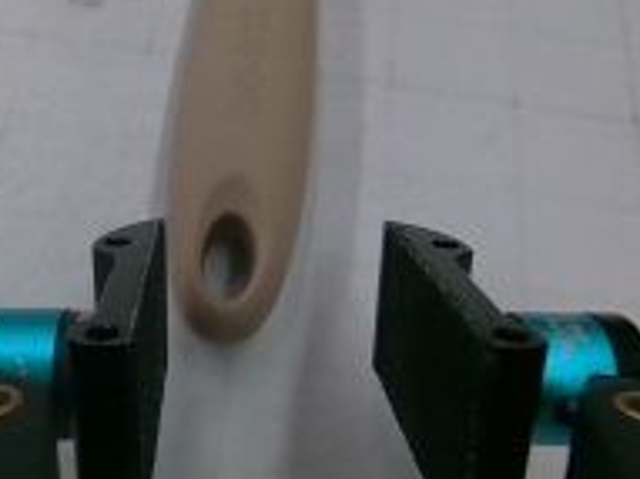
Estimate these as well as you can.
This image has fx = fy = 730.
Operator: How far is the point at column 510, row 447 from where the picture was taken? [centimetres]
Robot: Roughly 8 centimetres from the viewpoint.
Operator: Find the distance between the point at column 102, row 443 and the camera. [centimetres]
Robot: The point at column 102, row 443 sits about 7 centimetres away.
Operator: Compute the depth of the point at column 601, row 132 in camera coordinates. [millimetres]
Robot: 150 millimetres from the camera.
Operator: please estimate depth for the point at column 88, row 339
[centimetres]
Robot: About 7 centimetres.
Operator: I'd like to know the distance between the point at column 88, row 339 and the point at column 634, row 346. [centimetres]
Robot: That's roughly 6 centimetres.
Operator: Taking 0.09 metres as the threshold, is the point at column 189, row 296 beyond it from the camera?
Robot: Yes.
